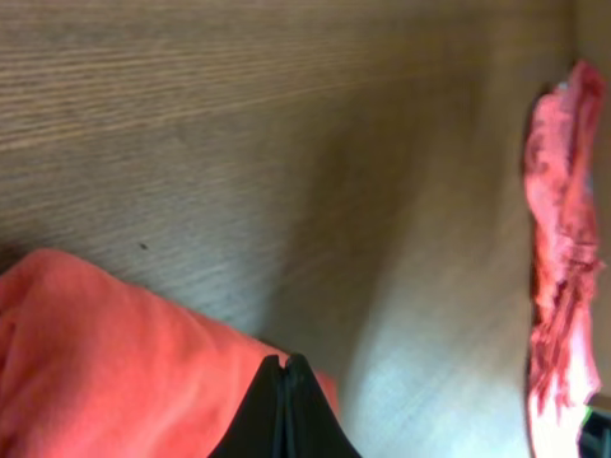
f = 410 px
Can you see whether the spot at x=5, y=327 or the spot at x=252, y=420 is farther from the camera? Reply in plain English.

That's the spot at x=5, y=327.

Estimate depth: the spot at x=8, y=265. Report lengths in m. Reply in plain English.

Estimated at 0.134 m.

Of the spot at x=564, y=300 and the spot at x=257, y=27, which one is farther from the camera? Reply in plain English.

The spot at x=564, y=300.

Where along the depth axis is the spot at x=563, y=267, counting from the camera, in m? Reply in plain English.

It's roughly 0.606 m from the lens.

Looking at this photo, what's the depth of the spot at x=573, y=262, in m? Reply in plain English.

Somewhere near 0.638 m.

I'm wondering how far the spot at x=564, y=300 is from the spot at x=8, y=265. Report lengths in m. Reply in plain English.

Roughly 0.678 m in a straight line.

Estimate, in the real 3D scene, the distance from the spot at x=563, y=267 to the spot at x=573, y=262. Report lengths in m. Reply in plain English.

About 0.048 m, straight-line.

